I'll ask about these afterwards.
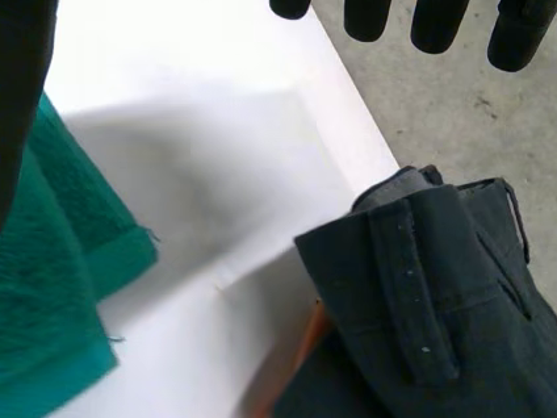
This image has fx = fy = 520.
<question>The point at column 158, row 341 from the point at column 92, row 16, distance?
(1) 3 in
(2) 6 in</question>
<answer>2</answer>
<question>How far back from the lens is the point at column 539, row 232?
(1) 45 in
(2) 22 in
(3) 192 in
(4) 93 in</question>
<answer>2</answer>
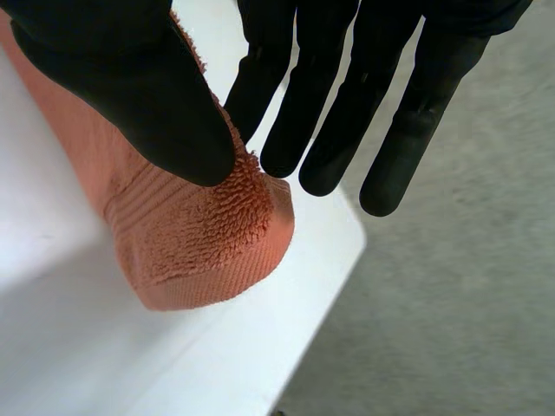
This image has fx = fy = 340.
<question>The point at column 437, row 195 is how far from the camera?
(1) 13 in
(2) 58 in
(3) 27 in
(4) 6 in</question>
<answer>3</answer>
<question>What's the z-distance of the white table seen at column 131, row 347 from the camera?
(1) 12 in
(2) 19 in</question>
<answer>1</answer>
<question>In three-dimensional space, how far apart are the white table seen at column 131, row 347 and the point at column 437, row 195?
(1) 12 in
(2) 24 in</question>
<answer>2</answer>
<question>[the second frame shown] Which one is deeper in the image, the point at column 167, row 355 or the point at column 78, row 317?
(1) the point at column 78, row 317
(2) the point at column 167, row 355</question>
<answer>2</answer>
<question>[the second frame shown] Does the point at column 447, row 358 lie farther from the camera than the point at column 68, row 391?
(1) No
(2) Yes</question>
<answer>2</answer>
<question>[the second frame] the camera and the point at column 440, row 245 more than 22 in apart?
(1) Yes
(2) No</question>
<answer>1</answer>
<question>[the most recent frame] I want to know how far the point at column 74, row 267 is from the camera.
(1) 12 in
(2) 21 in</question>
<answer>1</answer>
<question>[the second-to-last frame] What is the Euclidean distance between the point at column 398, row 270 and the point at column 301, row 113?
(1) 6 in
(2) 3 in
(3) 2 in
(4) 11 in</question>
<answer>4</answer>
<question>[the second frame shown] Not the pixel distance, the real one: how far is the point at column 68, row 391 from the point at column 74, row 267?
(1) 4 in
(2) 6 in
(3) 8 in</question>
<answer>1</answer>
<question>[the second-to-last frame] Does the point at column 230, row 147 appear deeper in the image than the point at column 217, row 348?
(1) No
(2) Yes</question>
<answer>2</answer>
